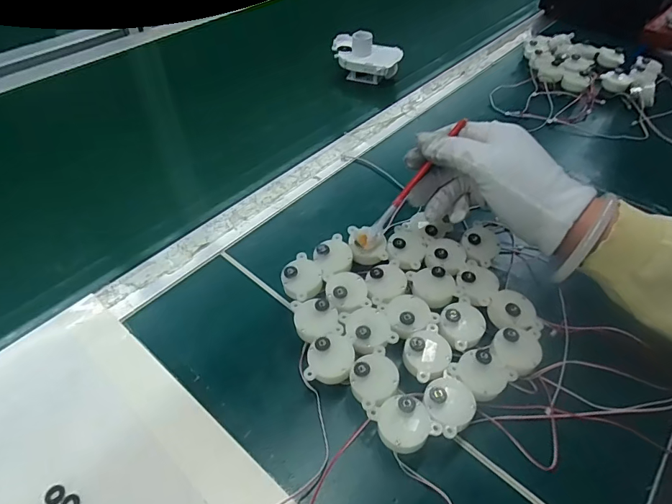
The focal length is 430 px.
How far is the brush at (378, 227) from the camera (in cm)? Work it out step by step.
Edges: (460, 119), (362, 249)
Actual size across the view ~ 12.8 cm
Apparent size = sqrt((460 - 362)**2 + (249 - 119)**2) = 163 px
Distance = focal length * actual size / apparent size = 430 * 12.8 / 163 = 33.8 cm
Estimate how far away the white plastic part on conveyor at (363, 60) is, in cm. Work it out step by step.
Edges: (333, 54), (403, 54)
Actual size across the view ~ 9.9 cm
Apparent size = 403 - 333 = 70 px
Distance = focal length * actual size / apparent size = 430 * 9.9 / 70 = 60.8 cm
